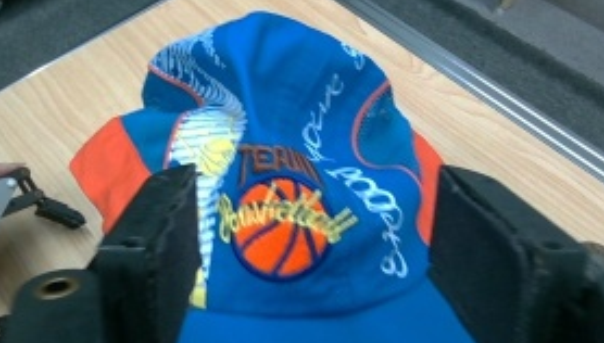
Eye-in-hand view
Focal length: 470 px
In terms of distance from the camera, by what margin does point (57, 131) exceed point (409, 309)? 31.4 centimetres.
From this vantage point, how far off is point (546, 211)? 45.2 centimetres.
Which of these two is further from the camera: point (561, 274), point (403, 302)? Point (403, 302).
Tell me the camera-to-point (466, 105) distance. 51.8 centimetres.
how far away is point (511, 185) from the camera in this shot 46.5 centimetres.
